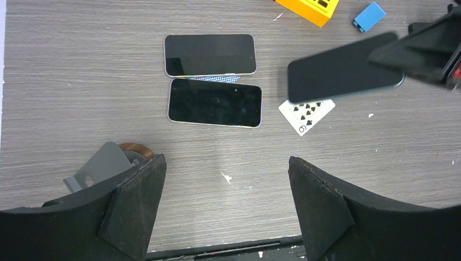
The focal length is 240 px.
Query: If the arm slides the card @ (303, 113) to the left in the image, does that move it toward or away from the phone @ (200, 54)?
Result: toward
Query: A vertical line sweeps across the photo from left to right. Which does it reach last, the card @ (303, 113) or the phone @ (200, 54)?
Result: the card
